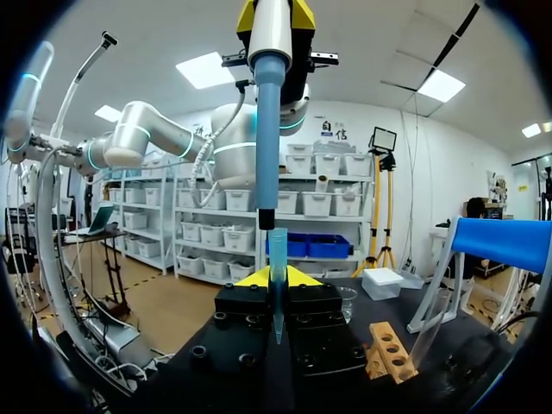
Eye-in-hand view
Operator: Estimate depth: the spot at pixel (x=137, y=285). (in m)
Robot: 1.53 m
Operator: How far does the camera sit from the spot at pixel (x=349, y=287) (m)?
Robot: 0.56 m
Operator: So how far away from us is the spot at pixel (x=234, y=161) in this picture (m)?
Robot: 0.32 m
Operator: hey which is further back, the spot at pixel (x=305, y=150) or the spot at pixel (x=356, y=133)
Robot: the spot at pixel (x=356, y=133)
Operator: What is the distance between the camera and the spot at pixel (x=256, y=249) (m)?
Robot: 1.86 m
